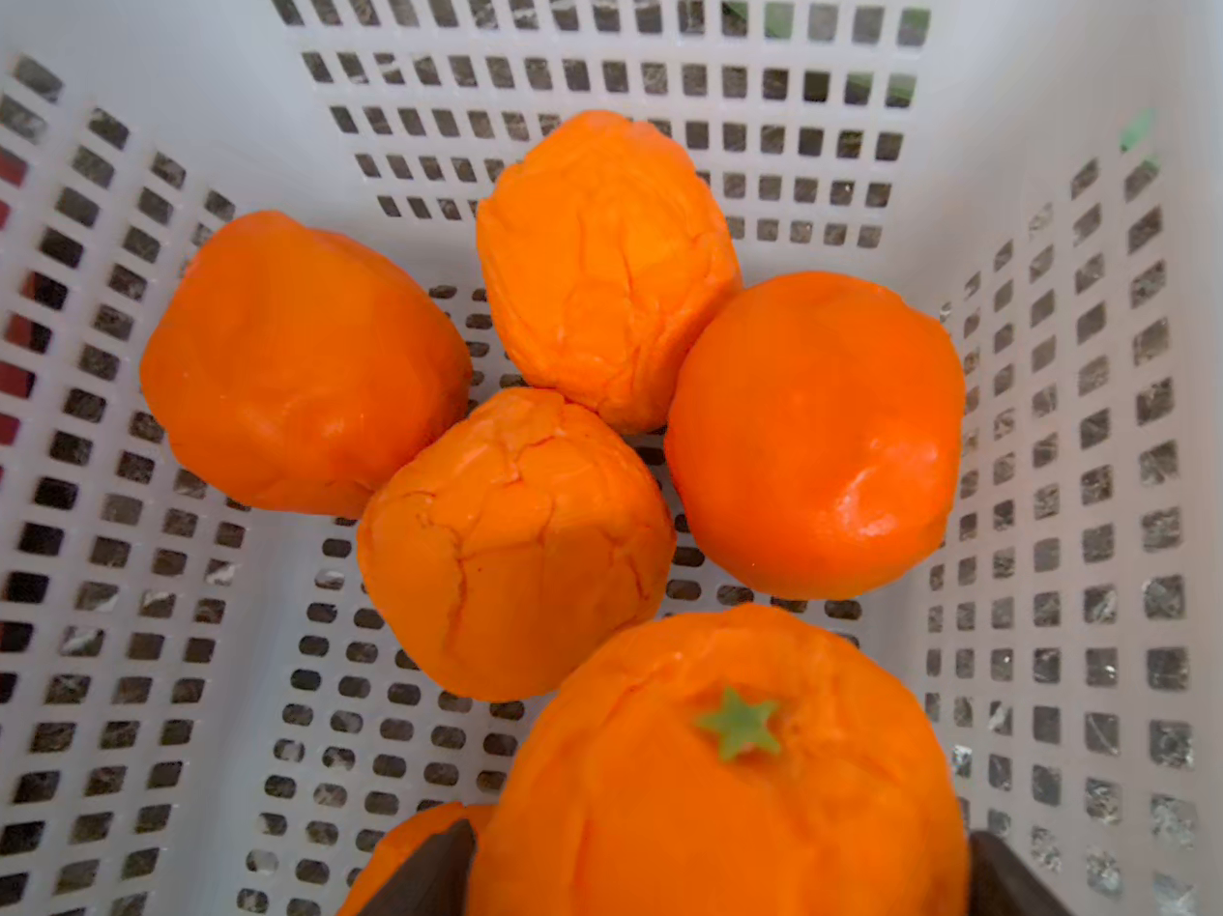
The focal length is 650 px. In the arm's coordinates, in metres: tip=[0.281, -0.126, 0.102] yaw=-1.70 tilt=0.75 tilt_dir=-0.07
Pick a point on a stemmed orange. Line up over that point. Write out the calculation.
Stemmed orange: at (720, 805)
Spot straight below the gripper: (708, 866)
Gap right in the picture ≈ 0.004 m
Gap up in the picture ≈ 0.011 m
Picture right, in the arm's axes = (cos(yaw), sin(yaw)) = (cos(-1.70), sin(-1.70)) = (-0.129, -0.992)
Picture up, in the arm's axes = (-sin(yaw), cos(yaw)) = (0.992, -0.129)
Move = gap right × picture right + gap up × picture up = 0.004 × (-0.129, -0.992) + 0.011 × (0.992, -0.129) = (0.010, -0.005) m
Target = tip + move = (0.281, -0.126) + (0.010, -0.005) = (0.291, -0.131) m
Distance to move = √(0.010² + (-0.005)²) = 0.011 m
Lined up to begin with (within 0.02 m)? 0.011 < 0.02, so yes
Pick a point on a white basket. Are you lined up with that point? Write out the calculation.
White basket: at (1093, 73)
Spot straight below the gripper: (708, 866)
Gap right in the picture ≈ 0.083 m
Gap up in the picture ≈ 0.141 m
Picture right, in the arm's axes = (cos(yaw), sin(yaw)) = (cos(-1.70), sin(-1.70)) = (-0.129, -0.992)
Picture up, in the arm's axes = (-sin(yaw), cos(yaw)) = (0.992, -0.129)
Move = gap right × picture right + gap up × picture up = 0.083 × (-0.129, -0.992) + 0.141 × (0.992, -0.129) = (0.129, -0.101) m
Target = tip + move = (0.281, -0.126) + (0.129, -0.101) = (0.410, -0.227) m
Distance to move = √(0.129² + (-0.101)²) = 0.164 m
Lined up (within 0.02 m)? 0.164 ≥ 0.02, so no
